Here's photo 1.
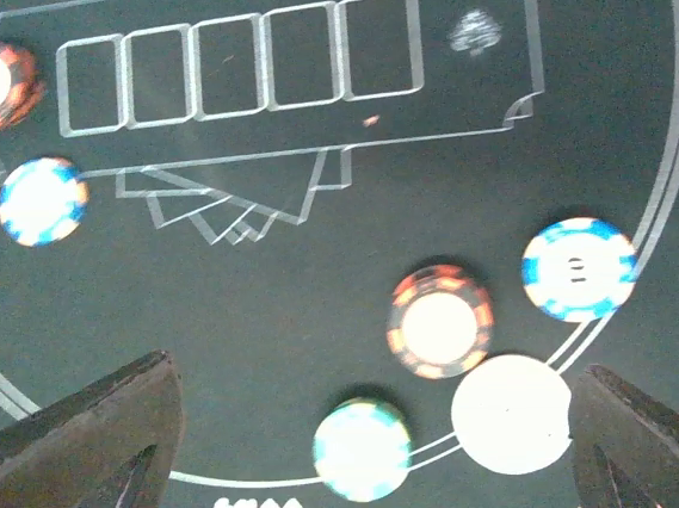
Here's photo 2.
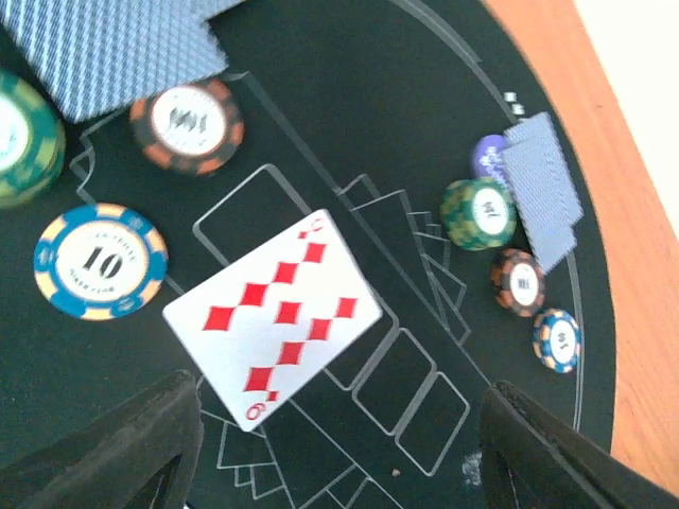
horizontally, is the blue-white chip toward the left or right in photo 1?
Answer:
right
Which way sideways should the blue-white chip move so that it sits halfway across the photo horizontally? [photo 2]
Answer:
right
